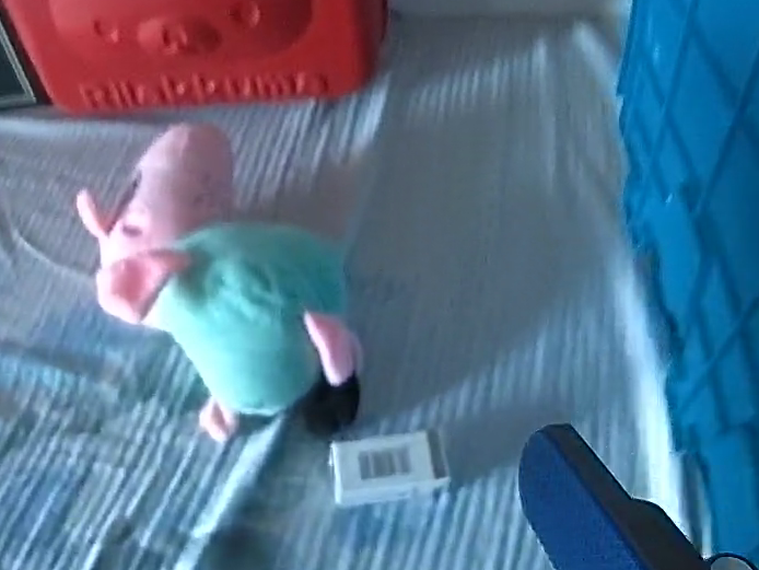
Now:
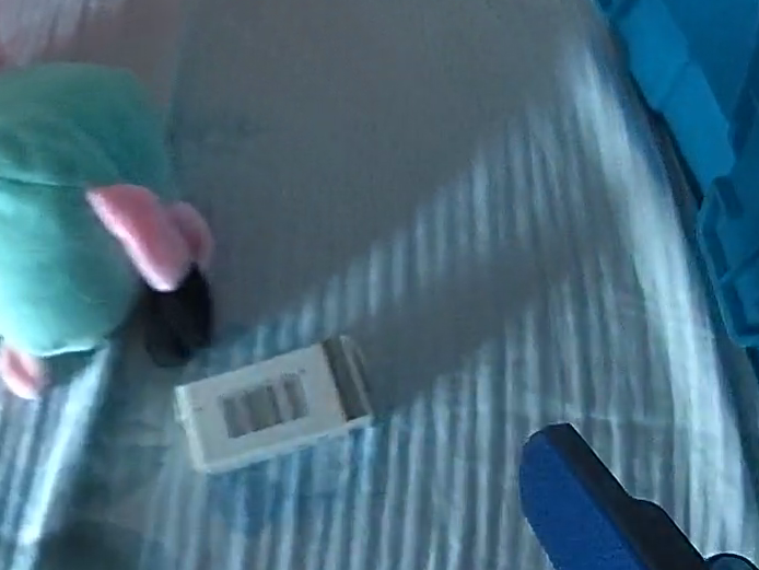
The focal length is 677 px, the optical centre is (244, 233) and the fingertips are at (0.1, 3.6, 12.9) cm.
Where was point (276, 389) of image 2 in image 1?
[393, 454]
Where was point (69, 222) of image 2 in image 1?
[288, 330]
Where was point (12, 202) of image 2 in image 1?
[254, 311]
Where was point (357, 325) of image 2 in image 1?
[447, 425]
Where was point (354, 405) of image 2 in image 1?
[441, 469]
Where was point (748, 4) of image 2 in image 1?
[691, 264]
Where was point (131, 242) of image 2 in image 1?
[323, 349]
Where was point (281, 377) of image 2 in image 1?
[397, 447]
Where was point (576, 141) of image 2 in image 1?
[610, 330]
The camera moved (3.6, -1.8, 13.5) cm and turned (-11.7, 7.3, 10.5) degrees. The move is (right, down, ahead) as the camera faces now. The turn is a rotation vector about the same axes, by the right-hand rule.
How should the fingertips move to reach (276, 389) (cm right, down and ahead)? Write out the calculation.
Match in image 1: (393, 454)
Lens distortion: too large to triangulate
Estimated depth ≈ 21.0 cm
Right of the camera ≈ 1.0 cm
Down from the camera ≈ 5.0 cm
Offset = (right, down, depth) - fingertips = (1.0, 5.0, 21.0) - (0.1, 3.6, 12.9) = (0.9, 1.4, 8.1) cm
Between the fingers? no
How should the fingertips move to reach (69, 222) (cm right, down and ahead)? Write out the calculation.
Match in image 1: (288, 330)
Lens distortion: small
Corrected for the turn = (288, 330) rotated by (11.7, -7.3, -10.5) degrees = (206, 190)
Parallax in x = 206 - 69 = 137 px
Pixels from centre = 206 - 244 = -38 px
Depth = (focal length × move right - pixels from centre × move ahead) / parallax = (677 × 3.6 - (-38) × 13.5) / 137 = (2437.2 - (-513)) / 137 = 2950.2 / 137 = 21.5 cm
Right of the camera ≈ -5.7 cm
Down from the camera ≈ -0.3 cm
Offset = (right, down, depth) - fingertips = (-5.7, -0.3, 21.5) - (0.1, 3.6, 12.9) = (-5.8, -3.9, 8.6) cm
Between the fingers? no
